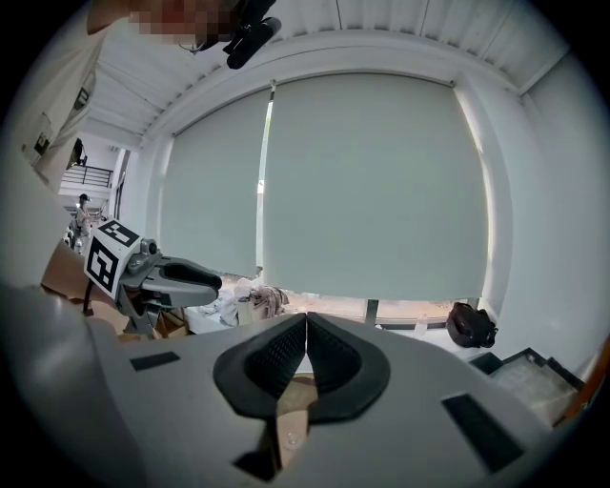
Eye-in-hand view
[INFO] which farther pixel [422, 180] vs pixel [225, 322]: pixel [225, 322]
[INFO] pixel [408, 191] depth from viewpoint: 31.2 inches
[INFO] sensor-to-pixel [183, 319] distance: 42.5 inches
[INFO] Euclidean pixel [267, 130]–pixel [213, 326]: 67.3 inches
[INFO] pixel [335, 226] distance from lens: 36.2 inches
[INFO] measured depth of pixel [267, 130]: 40.9 inches
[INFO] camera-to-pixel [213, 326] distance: 37.7 inches
